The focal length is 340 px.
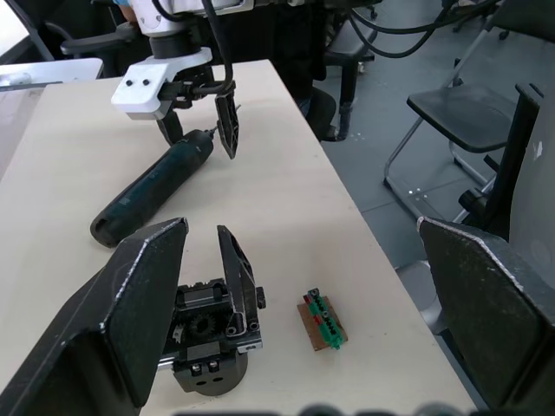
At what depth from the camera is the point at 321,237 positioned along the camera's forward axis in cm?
33.1

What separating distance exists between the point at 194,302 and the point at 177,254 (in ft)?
0.444

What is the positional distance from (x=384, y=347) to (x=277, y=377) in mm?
84

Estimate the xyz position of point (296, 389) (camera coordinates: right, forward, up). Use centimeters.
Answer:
(1.6, 23.7, -12.8)

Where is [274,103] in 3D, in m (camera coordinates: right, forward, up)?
(0.000, 0.508, 0.157)

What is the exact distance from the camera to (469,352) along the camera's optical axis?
0.077 m

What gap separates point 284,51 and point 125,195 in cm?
72.9

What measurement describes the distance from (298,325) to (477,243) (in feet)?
0.711

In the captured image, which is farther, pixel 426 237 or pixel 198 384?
pixel 198 384

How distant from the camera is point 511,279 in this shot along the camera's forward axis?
63 millimetres

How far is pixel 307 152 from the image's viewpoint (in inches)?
16.57

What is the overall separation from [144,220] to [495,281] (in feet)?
1.086

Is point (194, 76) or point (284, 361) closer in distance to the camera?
point (284, 361)

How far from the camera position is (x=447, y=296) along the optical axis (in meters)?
0.086

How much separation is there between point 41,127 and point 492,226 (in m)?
0.779

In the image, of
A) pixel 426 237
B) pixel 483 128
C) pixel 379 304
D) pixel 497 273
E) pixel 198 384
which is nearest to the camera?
pixel 497 273

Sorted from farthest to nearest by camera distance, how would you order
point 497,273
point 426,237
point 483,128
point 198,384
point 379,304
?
1. point 483,128
2. point 379,304
3. point 198,384
4. point 426,237
5. point 497,273

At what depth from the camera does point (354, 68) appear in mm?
905

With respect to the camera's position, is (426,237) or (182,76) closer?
(426,237)

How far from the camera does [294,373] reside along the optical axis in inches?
9.66

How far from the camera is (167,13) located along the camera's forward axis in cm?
30.0

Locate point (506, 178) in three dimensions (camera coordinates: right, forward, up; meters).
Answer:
(0.381, 0.546, 0.049)

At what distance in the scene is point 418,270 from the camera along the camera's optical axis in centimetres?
39.3
